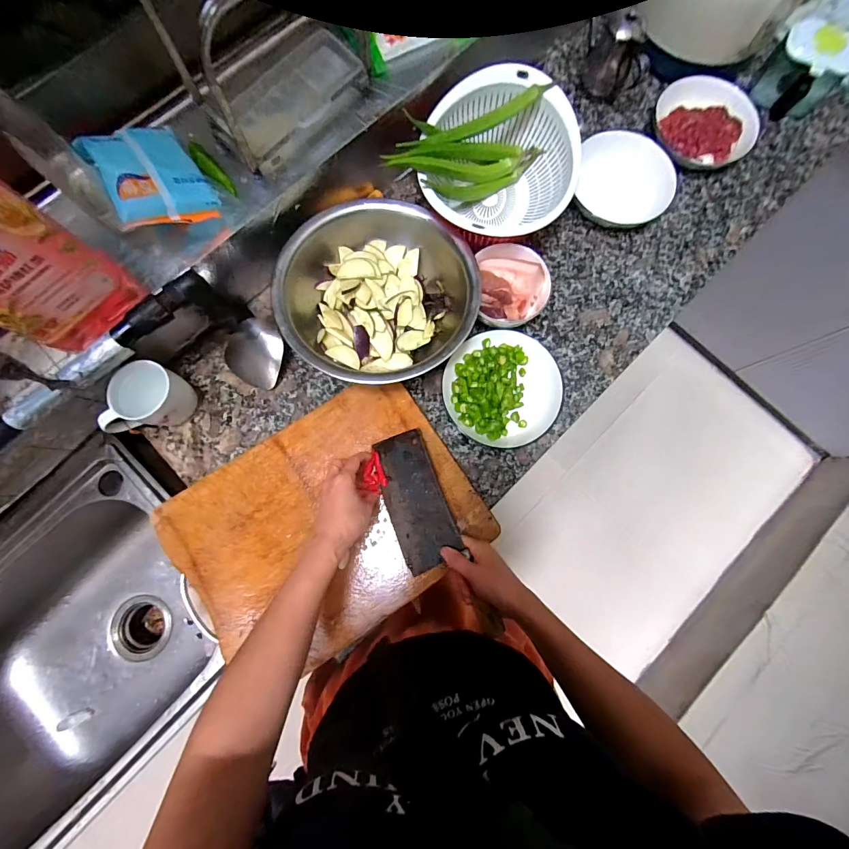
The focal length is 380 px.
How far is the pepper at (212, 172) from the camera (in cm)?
49.0
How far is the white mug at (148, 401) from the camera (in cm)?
53.2
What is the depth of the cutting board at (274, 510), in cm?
52.2
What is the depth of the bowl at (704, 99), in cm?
64.7
